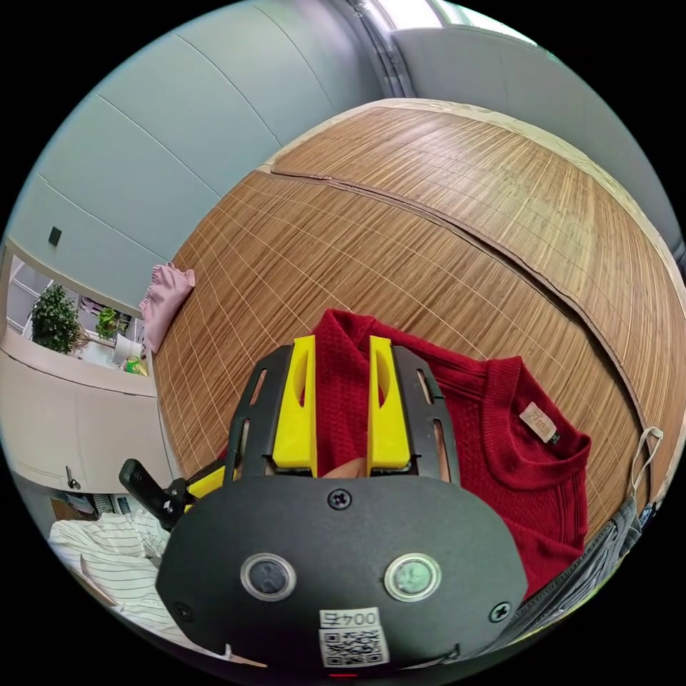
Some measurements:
how much further back is the spot at pixel [168, 343] compared to the spot at pixel [396, 325]
A rough figure will do. Tell me briefly.

The spot at pixel [168, 343] is farther by 23 centimeters.

From the spot at pixel [342, 246], how far is the spot at pixel [461, 506]? A rough figure will do. Tell me briefly.

Close to 35 centimeters.

What is the depth value of the spot at pixel [222, 369]? A rough figure will do. Tell me briefly.

About 35 centimeters from the camera.

The spot at pixel [342, 246] closer than 40 centimeters to the lens?

Yes

How far apart are the spot at pixel [168, 343] and the spot at pixel [396, 325] in real space, point to point? A rough figure will do. Tell me briefly.

Somewhere around 66 centimeters.

closest to cam between the spot at pixel [509, 408] and the spot at pixel [216, 357]? Tell me briefly.

The spot at pixel [509, 408] is closer to the camera.

Camera distance of the spot at pixel [461, 506]? A rough figure will do. Tell me briefly.

It's roughly 4 centimeters from the lens.

